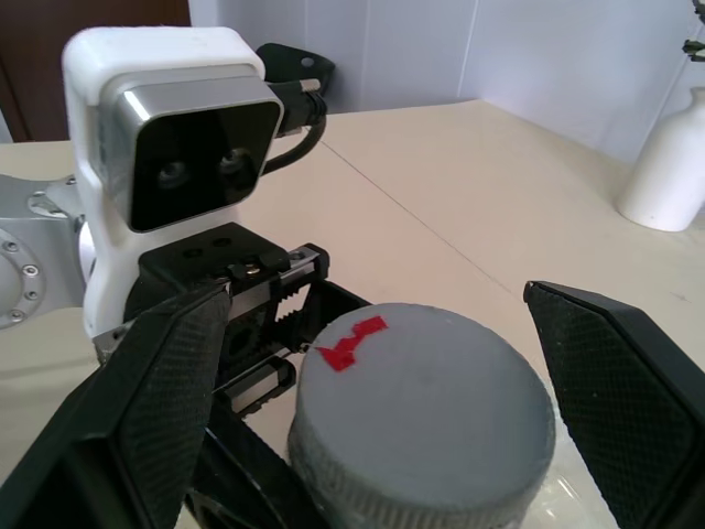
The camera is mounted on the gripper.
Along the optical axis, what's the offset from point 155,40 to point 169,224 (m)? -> Point 169,224 is more remote from the camera than point 155,40 by 0.022m.
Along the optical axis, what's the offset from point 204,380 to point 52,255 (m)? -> Point 52,255 is more remote from the camera than point 204,380 by 0.094m.
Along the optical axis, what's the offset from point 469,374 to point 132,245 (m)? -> Point 132,245 is more remote from the camera than point 469,374 by 0.046m.
